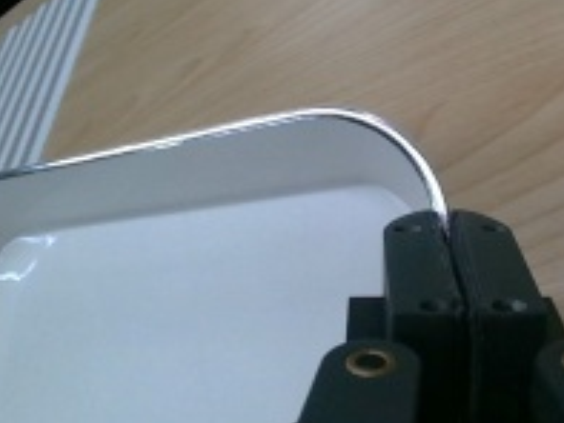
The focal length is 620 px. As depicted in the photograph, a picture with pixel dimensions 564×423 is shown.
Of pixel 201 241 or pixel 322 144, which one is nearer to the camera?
pixel 322 144

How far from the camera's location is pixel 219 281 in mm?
180

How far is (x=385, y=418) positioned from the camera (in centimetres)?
6.0

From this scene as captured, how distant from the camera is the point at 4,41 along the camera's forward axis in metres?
0.605

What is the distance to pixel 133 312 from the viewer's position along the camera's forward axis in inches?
7.41

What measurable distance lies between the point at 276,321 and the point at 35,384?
0.077 meters

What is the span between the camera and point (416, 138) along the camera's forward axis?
19.6 cm

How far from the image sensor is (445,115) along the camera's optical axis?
192 millimetres

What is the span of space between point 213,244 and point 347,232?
0.042 metres

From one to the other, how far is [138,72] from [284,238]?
22.8 cm

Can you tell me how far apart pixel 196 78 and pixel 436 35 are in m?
0.143

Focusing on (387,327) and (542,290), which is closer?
(387,327)

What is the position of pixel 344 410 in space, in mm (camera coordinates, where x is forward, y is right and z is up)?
(62, 6, -20)

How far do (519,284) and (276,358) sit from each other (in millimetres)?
94

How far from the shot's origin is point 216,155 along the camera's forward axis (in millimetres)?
178

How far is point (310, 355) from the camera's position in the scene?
15.6cm

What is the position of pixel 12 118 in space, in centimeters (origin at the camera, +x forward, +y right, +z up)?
(48.1, -18.7, 6.6)

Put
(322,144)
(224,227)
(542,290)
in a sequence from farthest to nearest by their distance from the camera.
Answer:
(224,227) > (322,144) > (542,290)

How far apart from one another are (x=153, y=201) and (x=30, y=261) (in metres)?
0.049

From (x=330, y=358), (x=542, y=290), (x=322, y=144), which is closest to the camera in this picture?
(x=330, y=358)

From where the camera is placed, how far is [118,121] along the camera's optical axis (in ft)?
1.171

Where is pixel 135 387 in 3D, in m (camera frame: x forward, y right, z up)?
(0.178, -0.039, -0.048)

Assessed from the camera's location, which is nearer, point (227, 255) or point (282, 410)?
point (282, 410)
